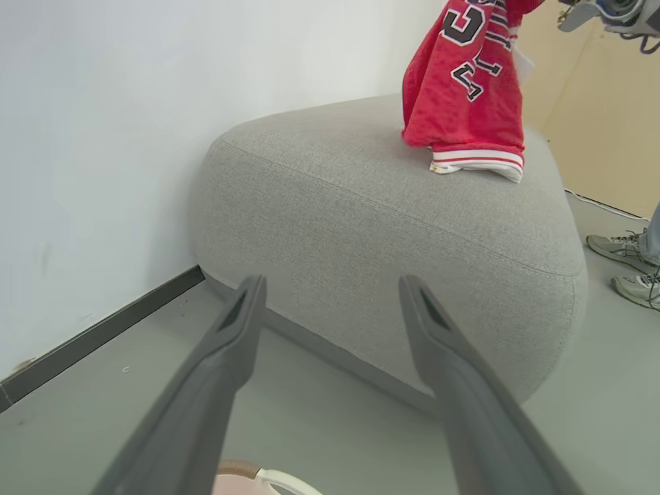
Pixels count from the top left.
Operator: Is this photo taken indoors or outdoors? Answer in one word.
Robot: Indoors
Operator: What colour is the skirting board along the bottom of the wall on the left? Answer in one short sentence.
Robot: The skirting board is dark grey.
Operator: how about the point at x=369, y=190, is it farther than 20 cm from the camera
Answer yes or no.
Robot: yes
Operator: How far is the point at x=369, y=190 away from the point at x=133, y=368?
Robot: The distance is about 43.5 cm.
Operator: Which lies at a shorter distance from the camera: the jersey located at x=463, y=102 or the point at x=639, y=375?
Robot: The jersey located at x=463, y=102, it seems.
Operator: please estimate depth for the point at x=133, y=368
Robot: Maybe 50.6 cm.
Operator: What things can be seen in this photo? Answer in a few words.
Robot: Sofa-like seat, garment, shoes, gripper fingers, part of a basket-like object
